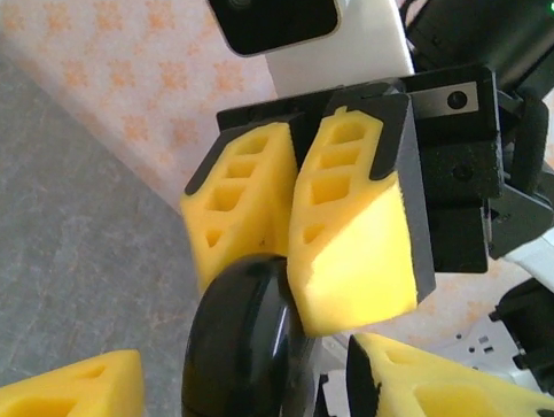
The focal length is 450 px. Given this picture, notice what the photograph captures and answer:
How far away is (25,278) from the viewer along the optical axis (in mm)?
498

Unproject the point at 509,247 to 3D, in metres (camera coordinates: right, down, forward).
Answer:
(0.126, 0.021, 0.258)

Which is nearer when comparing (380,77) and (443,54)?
(380,77)

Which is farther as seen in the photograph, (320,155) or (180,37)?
(180,37)

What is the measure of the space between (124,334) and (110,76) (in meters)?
0.436

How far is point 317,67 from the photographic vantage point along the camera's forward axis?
0.532 ft

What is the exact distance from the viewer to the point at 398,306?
0.106 metres

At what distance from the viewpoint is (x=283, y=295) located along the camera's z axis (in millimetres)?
89

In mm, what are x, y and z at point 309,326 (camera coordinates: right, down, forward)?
(6, 24, 93)

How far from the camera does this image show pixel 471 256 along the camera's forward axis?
6.07 inches

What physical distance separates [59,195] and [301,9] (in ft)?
1.835

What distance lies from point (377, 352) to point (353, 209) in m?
0.030

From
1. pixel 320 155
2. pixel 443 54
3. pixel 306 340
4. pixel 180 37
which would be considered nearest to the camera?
pixel 306 340

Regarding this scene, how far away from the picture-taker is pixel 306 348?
95mm

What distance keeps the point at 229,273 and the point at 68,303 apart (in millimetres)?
498

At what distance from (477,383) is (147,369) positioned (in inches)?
20.82

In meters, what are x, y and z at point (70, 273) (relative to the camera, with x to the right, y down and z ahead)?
(-0.257, 0.082, 0.543)

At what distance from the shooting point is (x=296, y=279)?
9.1 centimetres

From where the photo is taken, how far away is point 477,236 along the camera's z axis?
0.498 ft

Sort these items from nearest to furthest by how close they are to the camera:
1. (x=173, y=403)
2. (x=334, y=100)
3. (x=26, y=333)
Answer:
(x=334, y=100) < (x=26, y=333) < (x=173, y=403)

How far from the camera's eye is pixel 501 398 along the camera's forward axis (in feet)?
0.233

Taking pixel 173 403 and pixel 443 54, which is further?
pixel 173 403

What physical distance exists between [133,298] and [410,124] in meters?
0.538
